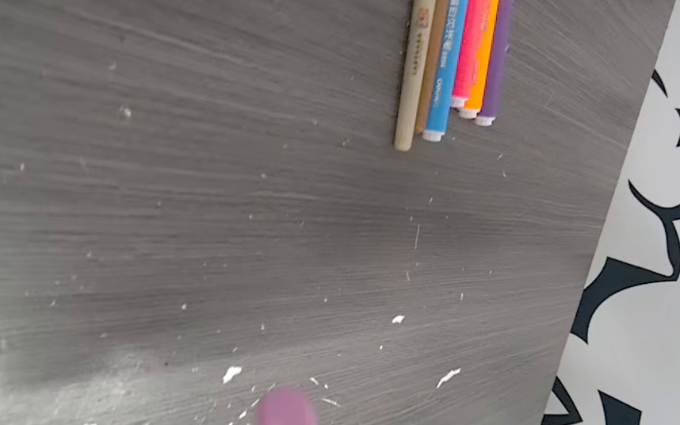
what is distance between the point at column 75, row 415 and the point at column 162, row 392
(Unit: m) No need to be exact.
The point at column 75, row 415 and the point at column 162, row 392 are 0.04 metres apart.
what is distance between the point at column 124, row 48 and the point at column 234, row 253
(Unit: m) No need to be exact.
The point at column 124, row 48 and the point at column 234, row 253 are 0.09 metres apart.
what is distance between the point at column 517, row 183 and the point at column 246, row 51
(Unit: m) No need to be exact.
The point at column 517, row 183 and the point at column 246, row 51 are 0.28 metres apart.
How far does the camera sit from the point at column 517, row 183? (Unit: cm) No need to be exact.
The point at column 517, row 183 sits 45 centimetres from the camera.
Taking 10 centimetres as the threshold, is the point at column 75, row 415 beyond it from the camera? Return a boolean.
true
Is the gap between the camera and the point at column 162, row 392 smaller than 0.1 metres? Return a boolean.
false
